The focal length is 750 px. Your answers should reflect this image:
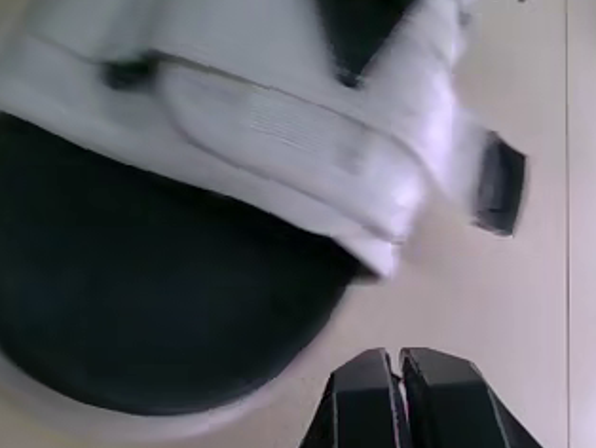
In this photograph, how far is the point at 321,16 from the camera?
0.14 m

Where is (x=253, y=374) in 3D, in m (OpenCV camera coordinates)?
(-0.009, 0.029, 0.143)

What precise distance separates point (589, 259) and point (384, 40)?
231 millimetres

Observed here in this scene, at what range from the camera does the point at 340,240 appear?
0.14 meters

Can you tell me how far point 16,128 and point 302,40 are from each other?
0.169 ft

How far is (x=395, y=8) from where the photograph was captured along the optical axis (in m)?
0.14

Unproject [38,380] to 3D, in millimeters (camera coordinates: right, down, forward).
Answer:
(-45, 27, 129)

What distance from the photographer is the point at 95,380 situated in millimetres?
128

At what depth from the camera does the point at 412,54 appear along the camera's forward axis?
0.14m

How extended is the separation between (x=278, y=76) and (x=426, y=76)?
0.096 ft

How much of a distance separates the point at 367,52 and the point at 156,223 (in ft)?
0.16

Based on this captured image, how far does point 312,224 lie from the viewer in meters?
0.14

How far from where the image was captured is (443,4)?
148mm

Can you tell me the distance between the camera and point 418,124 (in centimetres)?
14.4

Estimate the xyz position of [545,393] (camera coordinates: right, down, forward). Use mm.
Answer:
(96, 66, 279)

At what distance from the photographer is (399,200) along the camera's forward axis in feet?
0.47
